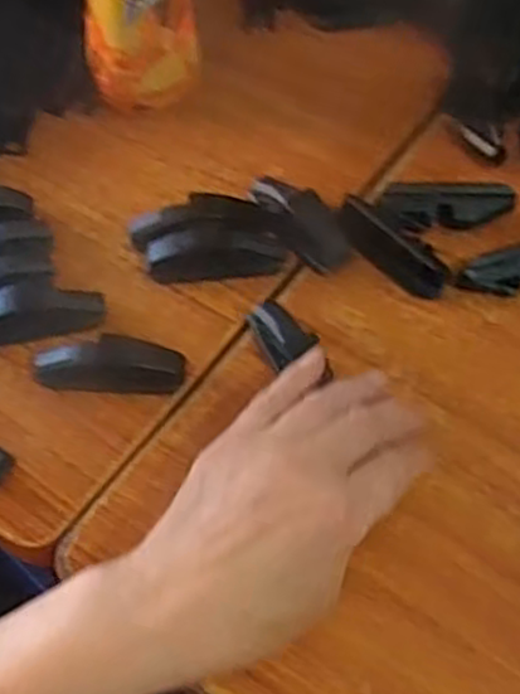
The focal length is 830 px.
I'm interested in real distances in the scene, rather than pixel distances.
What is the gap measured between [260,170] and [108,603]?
11.43 inches

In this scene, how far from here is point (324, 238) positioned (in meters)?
0.45

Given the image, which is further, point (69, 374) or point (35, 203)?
point (35, 203)

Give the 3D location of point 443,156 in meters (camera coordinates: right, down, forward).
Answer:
(0.105, -0.108, 0.504)

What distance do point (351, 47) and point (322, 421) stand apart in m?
0.31

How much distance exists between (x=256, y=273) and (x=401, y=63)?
0.19 meters

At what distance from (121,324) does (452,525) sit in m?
0.19

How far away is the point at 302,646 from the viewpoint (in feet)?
1.11

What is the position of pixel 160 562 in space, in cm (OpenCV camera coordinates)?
(-3.8, 8.3, 31.3)

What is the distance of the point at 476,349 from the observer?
1.400ft

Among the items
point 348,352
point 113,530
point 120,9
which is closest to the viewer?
point 113,530

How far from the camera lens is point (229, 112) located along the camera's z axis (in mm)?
529

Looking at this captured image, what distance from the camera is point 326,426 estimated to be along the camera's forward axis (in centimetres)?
35.0

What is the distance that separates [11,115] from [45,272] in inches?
5.22

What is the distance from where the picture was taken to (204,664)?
30.1 cm

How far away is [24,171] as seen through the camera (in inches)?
19.65

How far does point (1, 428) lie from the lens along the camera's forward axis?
15.63 inches

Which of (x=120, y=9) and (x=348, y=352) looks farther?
(x=120, y=9)

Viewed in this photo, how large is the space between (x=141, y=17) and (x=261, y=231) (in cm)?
13.6

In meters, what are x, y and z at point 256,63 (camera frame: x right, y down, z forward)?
(-0.003, -0.178, 0.551)

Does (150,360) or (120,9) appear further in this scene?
(120,9)

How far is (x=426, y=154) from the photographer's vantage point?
506 millimetres

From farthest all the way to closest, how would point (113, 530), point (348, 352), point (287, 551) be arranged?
point (348, 352), point (113, 530), point (287, 551)
